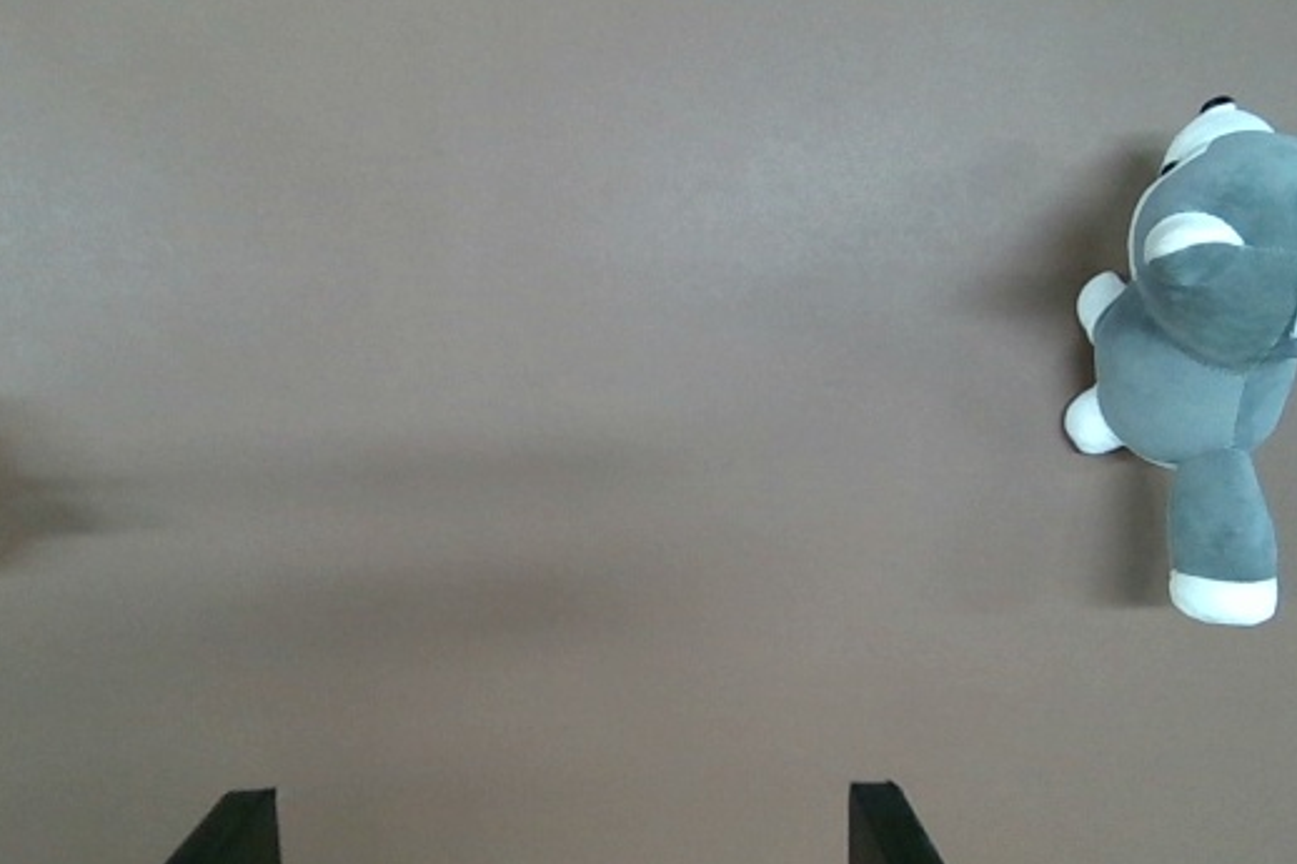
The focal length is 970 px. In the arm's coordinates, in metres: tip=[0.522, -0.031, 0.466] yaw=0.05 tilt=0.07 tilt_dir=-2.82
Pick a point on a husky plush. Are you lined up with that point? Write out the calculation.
Husky plush: at (1265, 239)
Spot straight below the gripper: (654, 444)
Error right in the image ≈ 0.289 m
Error up in the image ≈ 0.115 m
Image right, in the arm's axes = (cos(yaw), sin(yaw)) = (cos(0.05), sin(0.05)) = (0.999, 0.050)
Image up, in the arm's axes = (-sin(yaw), cos(yaw)) = (-0.050, 0.999)
Move = error right · image right + error up · image up = 0.289 · (0.999, 0.050) + 0.115 · (-0.050, 0.999) = (0.283, 0.129) m
New position = tip + move = (0.522, -0.031) + (0.283, 0.129) = (0.805, 0.098) m
Length of the move = √(0.283² + 0.129²) = 0.311 m
Lined up (within 0.02 m)? 0.311 ≥ 0.02, so no
